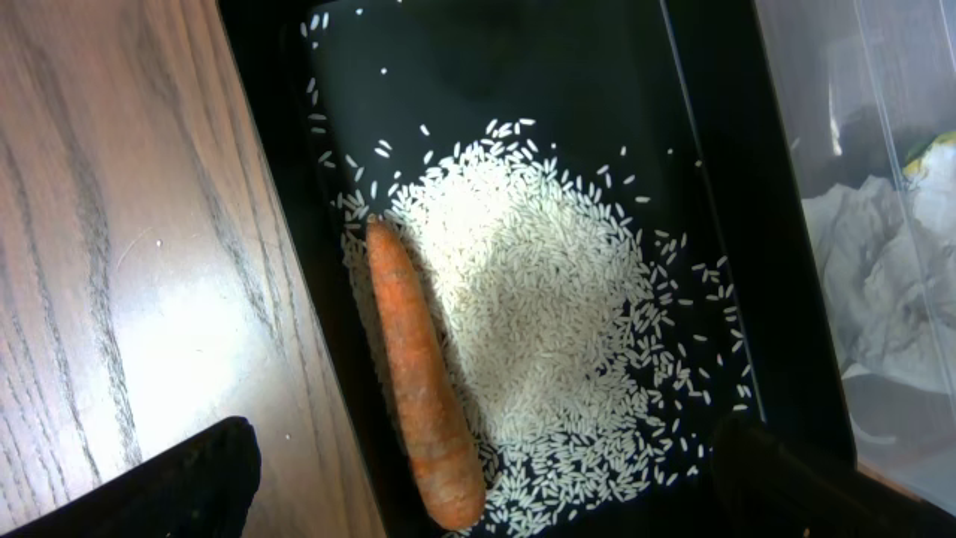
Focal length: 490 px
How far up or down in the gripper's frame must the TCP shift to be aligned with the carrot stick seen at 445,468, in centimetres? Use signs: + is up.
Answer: -7.8
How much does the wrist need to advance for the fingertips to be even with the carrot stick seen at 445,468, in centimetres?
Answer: 6.3
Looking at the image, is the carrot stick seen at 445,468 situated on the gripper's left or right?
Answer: left
